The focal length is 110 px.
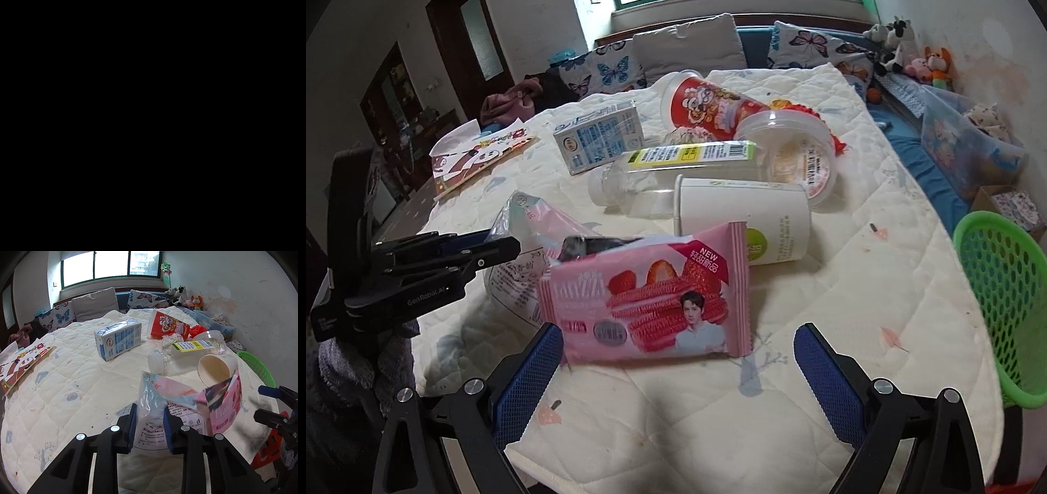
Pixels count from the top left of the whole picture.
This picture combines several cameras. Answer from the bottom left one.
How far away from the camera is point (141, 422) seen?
107 mm

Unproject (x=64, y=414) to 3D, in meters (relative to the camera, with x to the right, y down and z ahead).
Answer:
(-0.142, 0.061, 0.150)

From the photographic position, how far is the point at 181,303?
1.321 m

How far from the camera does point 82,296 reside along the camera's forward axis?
3.317 ft

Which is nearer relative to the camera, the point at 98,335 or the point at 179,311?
the point at 98,335

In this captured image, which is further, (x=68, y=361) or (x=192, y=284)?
(x=192, y=284)

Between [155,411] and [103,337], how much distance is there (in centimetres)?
17.0

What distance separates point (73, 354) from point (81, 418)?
0.659 ft

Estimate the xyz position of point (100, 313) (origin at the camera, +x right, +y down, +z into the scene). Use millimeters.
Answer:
(-609, -820, 1189)

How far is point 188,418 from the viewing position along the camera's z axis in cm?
12.9

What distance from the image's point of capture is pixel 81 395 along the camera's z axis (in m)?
0.180

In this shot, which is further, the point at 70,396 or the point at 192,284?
the point at 192,284

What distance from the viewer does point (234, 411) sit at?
5.44 inches

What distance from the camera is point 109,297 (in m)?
1.140

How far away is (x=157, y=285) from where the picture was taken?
1764 mm

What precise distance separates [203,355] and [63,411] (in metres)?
0.291

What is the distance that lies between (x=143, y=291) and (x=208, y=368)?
188.0 cm
